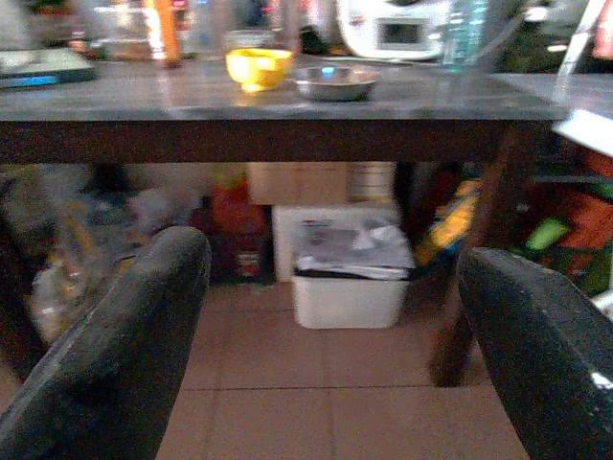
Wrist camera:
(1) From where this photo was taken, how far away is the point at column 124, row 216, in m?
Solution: 1.189 m, roughly.
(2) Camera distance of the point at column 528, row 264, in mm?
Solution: Roughly 84 mm from the viewpoint.
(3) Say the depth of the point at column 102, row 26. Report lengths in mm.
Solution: It's about 945 mm away.
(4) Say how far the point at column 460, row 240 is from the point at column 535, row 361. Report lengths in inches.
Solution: About 42.6 in, straight-line.
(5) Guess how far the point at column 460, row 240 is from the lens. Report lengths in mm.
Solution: Close to 1086 mm.
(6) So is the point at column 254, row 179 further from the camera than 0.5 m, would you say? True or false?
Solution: True
